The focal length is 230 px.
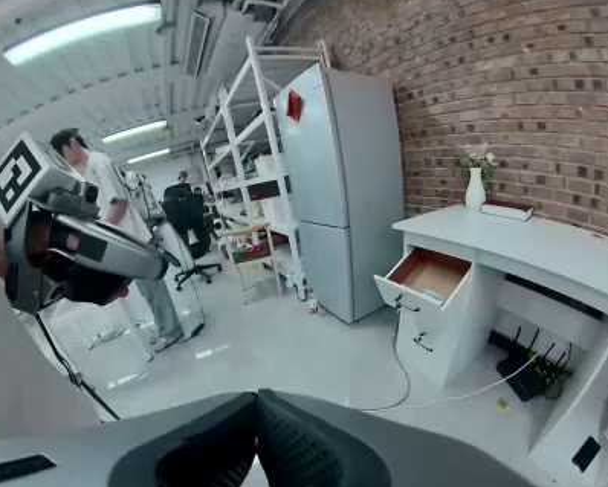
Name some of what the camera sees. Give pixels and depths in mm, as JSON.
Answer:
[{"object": "drawer", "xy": [433, 277], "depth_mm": 1099}]

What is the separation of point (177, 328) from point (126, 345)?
1.983ft

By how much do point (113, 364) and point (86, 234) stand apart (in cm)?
205.7

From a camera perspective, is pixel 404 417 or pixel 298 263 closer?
pixel 404 417

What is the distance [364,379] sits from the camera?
1.201m

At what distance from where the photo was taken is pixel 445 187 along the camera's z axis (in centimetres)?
149.7

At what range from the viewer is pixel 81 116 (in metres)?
2.888

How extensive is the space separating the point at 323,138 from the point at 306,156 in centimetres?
22.3

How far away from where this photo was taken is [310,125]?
1385 millimetres

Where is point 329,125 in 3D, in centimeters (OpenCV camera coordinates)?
(15.5, -65.6, 125.9)

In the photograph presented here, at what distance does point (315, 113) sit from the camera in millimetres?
1311

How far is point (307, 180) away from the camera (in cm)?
160.4

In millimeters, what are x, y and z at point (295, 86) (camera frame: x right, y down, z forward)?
(-19, -1009, 1366)

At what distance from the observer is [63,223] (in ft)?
0.445

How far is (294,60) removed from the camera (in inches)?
72.70

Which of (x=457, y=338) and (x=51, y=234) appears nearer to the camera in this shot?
(x=51, y=234)

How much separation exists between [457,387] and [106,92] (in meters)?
5.551

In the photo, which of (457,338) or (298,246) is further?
(298,246)
